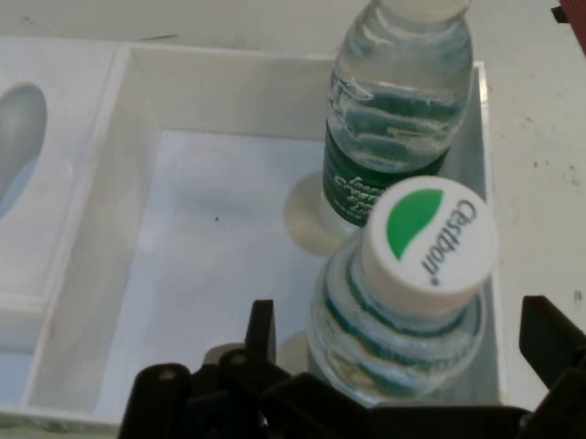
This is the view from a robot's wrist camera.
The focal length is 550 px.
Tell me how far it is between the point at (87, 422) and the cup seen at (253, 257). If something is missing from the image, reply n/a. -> n/a
Quick one: depth of the point at (128, 318)? -> about 32.1 cm
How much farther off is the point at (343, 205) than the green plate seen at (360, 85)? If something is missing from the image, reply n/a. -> n/a
How far apart, point to point, are the point at (189, 248) and the point at (231, 95)? -> about 9.7 cm
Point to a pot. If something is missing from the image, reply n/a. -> n/a
What's the z-distance of the white cap seen at (428, 239) from the camera? If something is missing from the image, reply n/a. -> about 13.5 cm
